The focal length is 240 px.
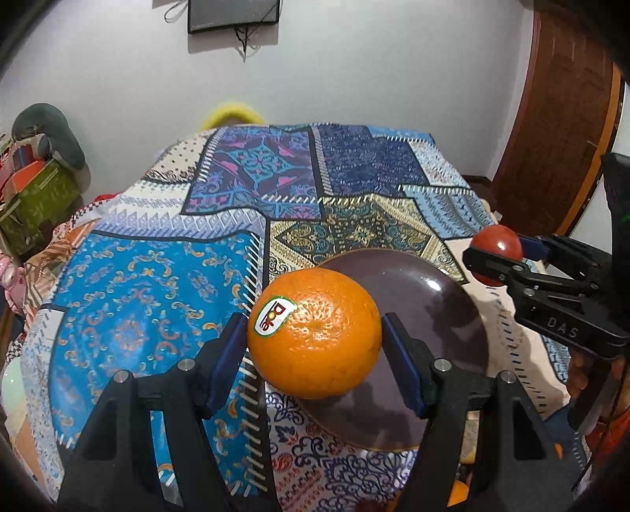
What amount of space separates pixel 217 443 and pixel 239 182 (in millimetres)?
313

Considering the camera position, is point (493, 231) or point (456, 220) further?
point (456, 220)

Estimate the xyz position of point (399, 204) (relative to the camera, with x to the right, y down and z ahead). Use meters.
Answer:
(0.132, -0.079, 0.367)

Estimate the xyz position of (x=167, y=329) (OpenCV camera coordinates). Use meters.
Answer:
(-0.131, 0.067, 0.177)

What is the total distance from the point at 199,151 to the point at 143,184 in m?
0.12

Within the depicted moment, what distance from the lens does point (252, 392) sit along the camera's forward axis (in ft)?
0.50

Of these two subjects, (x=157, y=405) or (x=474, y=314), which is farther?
(x=474, y=314)

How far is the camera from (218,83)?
85.6cm

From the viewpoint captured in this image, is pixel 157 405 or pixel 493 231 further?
pixel 493 231

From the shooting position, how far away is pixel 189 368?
0.216 ft

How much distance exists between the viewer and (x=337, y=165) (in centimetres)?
41.9

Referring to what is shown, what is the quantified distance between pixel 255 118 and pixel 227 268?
1076mm

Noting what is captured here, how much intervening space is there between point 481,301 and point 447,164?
33.9cm

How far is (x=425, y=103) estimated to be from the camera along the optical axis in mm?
1179

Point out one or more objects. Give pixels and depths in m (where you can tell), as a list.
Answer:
- wooden door (551, 138)
- dark purple plate (429, 315): 0.215 m
- patchwork cover (165, 299): 0.196 m
- tomato (497, 248): 0.136 m
- orange (315, 333): 0.091 m

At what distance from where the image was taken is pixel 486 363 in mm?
165

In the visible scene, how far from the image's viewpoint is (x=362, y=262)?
0.24 m

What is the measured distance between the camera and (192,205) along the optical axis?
0.29 m
